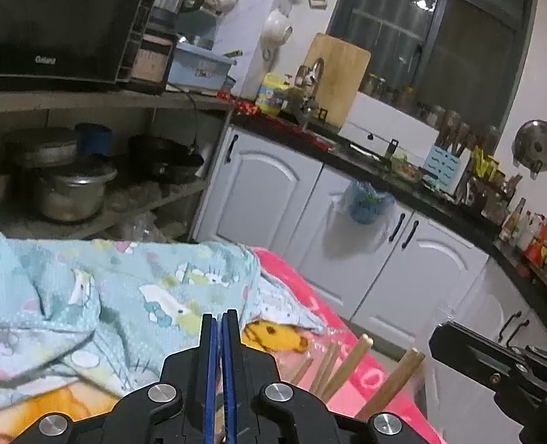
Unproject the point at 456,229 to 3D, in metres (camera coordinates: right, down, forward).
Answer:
(0.750, 0.016, 1.271)

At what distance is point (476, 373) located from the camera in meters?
0.127

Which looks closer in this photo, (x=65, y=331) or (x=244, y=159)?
(x=65, y=331)

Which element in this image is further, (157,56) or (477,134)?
(477,134)

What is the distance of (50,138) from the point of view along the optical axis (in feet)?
2.389

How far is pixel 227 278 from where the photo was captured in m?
0.578

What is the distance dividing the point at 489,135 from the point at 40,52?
6.535 feet

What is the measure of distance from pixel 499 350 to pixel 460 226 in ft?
4.320

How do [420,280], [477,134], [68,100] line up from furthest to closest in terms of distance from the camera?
[477,134] > [420,280] > [68,100]

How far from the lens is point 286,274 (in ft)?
2.262

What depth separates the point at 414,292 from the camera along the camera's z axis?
1.386 metres

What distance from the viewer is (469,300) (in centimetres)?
128.5

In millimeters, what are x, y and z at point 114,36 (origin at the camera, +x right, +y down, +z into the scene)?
(-309, -394, 587)

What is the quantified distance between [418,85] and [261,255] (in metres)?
1.565

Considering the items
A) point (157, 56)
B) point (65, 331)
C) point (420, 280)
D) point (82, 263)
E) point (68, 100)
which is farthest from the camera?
point (420, 280)

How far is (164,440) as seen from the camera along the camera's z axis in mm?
58

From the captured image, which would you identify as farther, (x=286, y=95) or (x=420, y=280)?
(x=286, y=95)

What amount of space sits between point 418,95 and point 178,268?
173.3 centimetres

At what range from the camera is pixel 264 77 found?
1.773m

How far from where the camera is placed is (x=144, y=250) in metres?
0.557

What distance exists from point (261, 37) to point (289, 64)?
0.287 metres

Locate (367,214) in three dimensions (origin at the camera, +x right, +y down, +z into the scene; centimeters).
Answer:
(35.5, -2.9, 127.8)

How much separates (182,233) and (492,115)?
5.893 feet
